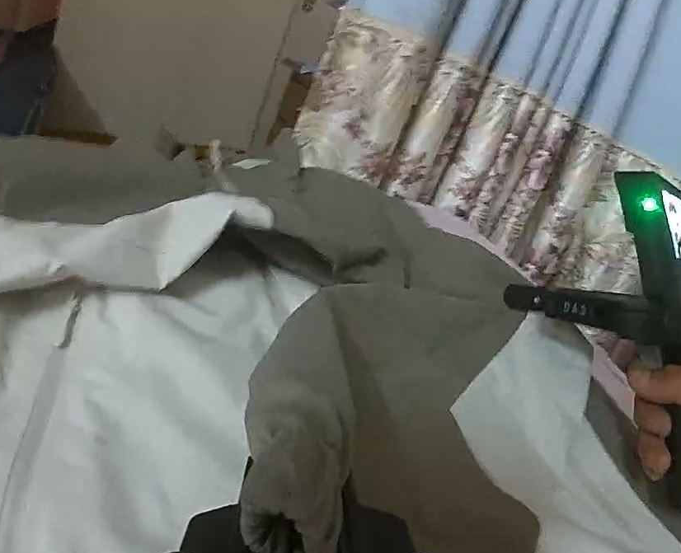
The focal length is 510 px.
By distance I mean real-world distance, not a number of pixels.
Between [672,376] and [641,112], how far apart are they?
78.5cm

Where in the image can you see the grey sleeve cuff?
[295, 471]

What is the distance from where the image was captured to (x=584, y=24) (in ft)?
2.320

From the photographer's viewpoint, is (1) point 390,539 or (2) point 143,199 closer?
(1) point 390,539

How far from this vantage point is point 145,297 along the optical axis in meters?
0.304

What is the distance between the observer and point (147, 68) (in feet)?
7.809

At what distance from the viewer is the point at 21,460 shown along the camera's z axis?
187 millimetres

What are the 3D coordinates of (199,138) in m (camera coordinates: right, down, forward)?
(-0.774, -0.791, 2.725)

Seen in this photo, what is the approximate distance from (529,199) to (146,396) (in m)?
0.765

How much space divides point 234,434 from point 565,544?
7.84 inches

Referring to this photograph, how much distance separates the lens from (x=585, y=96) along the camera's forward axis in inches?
31.00

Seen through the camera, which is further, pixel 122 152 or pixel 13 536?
pixel 122 152

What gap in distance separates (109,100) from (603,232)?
2399 millimetres

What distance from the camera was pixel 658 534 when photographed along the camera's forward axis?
28.0cm

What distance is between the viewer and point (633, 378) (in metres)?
0.282

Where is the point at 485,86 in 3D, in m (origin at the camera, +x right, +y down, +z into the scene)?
(0.230, -0.305, 0.746)

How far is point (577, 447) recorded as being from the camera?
1.065 ft

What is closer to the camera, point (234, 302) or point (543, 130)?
point (234, 302)
